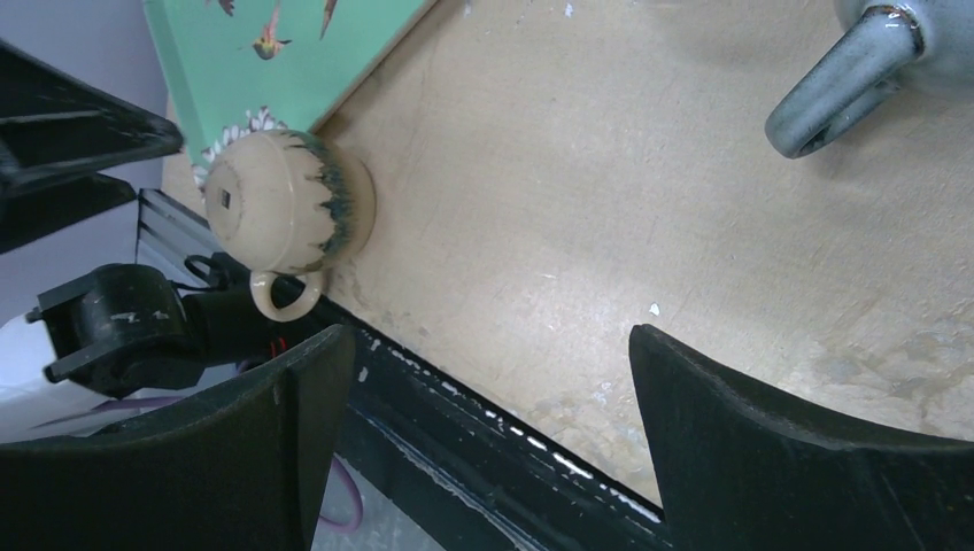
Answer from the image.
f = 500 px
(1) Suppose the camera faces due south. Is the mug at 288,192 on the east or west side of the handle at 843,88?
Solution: East
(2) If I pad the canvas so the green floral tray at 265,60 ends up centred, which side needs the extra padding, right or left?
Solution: Left
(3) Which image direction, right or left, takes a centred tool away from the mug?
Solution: Right
